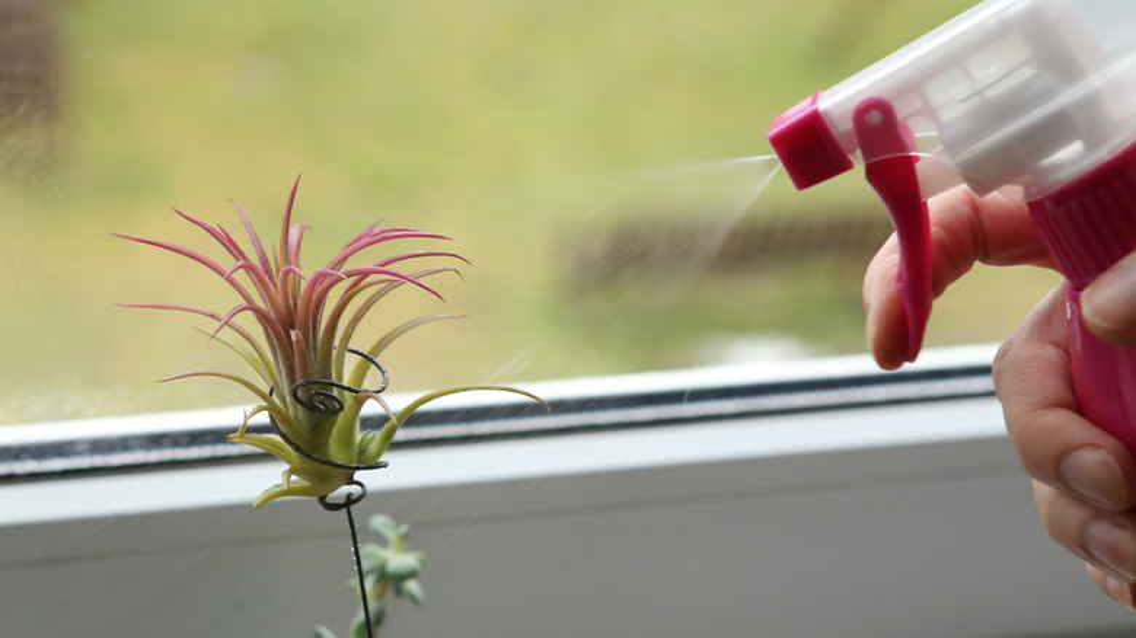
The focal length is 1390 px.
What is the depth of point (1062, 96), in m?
0.29
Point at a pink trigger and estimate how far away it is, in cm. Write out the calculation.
Position in the image: (902, 206)
Edges: (876, 98), (913, 360)
Apparent size = sqrt((913 - 876)**2 + (360 - 98)**2) = 265 px
Physical size ~ 5.7 cm
Distance = focal length * physical size / apparent size = 1390 * 5.7 / 265 = 29.9 cm
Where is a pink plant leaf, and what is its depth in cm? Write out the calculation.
Position in the image: (255, 241)
Edges: (235, 201), (271, 276)
Apparent size = sqrt((271 - 235)**2 + (276 - 201)**2) = 83 px
Physical size ~ 1.9 cm
Distance = focal length * physical size / apparent size = 1390 * 1.9 / 83 = 31.8 cm
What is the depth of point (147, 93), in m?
0.43
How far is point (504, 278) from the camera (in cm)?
47.2
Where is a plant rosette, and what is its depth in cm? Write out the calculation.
Position in the image: (312, 345)
Edges: (292, 188), (350, 482)
Apparent size = sqrt((350 - 292)**2 + (482 - 188)**2) = 300 px
Physical size ~ 6.8 cm
Distance = focal length * physical size / apparent size = 1390 * 6.8 / 300 = 31.5 cm
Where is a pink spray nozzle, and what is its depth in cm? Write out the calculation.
Position in the image: (807, 144)
Edges: (790, 109), (825, 179)
Apparent size = sqrt((825 - 790)**2 + (179 - 109)**2) = 78 px
Physical size ~ 1.7 cm
Distance = focal length * physical size / apparent size = 1390 * 1.7 / 78 = 30.3 cm
